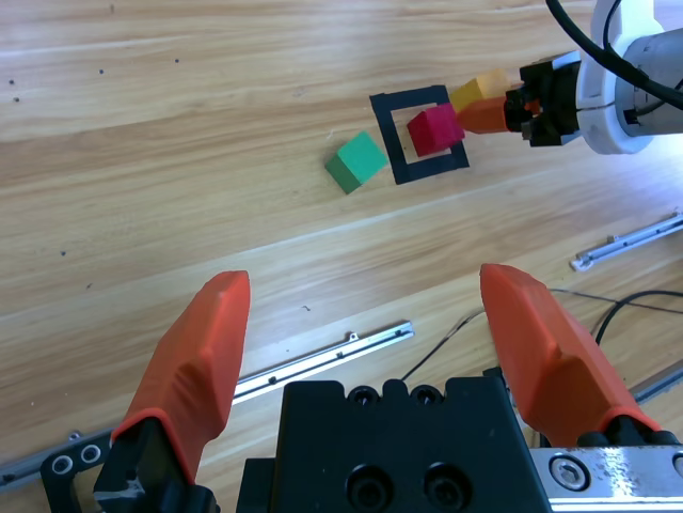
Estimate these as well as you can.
Side to side, the width of the green cube at (358, 161) is about 5.5 centimetres.
The red cube at (437, 129) lies at a distance from the metal rail at (321, 358) of about 26.0 centimetres.
